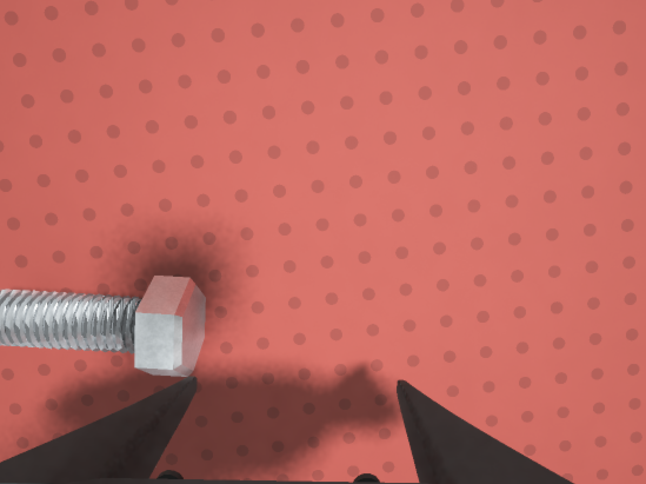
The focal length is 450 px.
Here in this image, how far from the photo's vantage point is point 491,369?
175 millimetres

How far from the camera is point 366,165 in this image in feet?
0.549

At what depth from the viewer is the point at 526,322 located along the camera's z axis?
173 mm

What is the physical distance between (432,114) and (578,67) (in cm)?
5.5

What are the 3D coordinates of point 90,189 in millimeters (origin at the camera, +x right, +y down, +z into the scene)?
(-86, -20, 170)

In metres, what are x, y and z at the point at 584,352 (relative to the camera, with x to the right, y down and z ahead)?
(0.103, 0.043, 0.174)

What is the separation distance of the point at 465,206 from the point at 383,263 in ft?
0.123

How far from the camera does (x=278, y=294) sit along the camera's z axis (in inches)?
6.82

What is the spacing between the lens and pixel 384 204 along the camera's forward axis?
0.169 m

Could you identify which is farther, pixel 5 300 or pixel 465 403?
pixel 465 403

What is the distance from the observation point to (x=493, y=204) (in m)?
0.168

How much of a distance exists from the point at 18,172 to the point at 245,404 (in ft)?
0.400

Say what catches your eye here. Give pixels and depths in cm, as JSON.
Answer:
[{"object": "bolt", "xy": [104, 323], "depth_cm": 15.0}]

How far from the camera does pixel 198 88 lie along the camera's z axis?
0.542 ft

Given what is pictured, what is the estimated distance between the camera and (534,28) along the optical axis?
16.1cm

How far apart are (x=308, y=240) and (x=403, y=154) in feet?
0.156
